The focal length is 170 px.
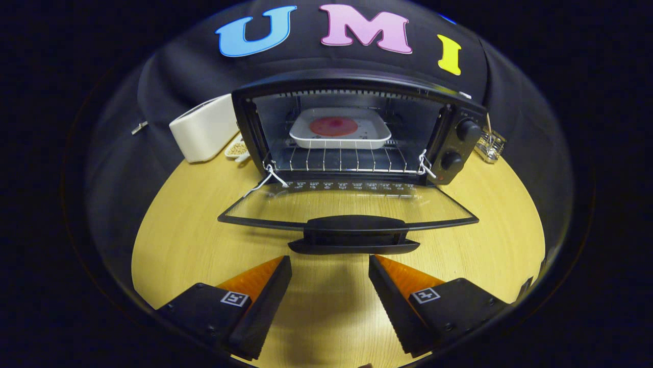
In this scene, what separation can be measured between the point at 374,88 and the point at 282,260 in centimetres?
21.7

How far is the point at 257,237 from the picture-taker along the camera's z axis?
20.4cm

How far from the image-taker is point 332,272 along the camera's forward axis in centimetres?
17.4

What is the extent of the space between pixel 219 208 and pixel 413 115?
0.38 m

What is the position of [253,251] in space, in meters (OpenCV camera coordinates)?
(-0.101, 0.091, 0.190)

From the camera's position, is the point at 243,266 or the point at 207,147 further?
the point at 207,147

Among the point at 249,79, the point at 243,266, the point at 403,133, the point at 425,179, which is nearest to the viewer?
the point at 243,266

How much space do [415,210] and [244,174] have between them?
316 mm

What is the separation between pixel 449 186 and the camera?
27.4 centimetres

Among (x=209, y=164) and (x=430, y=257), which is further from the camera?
(x=209, y=164)

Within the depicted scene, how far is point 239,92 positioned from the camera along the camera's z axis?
146 millimetres

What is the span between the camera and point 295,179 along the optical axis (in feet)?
0.84

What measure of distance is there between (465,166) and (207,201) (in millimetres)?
584

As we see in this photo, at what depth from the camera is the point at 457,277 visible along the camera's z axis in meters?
0.15

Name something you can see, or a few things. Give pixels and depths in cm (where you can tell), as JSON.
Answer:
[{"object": "toaster oven", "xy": [357, 133]}, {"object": "door handle", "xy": [353, 234]}, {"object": "white appliance", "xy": [204, 128], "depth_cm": 29.5}, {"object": "wire rack", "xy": [336, 159]}, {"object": "glass door", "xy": [347, 205]}, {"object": "bare wooden desk", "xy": [174, 239]}]

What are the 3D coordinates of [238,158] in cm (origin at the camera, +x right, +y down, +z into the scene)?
(-20.5, -8.2, 32.5)

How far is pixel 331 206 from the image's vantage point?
23.9 centimetres

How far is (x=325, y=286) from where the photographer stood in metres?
0.16
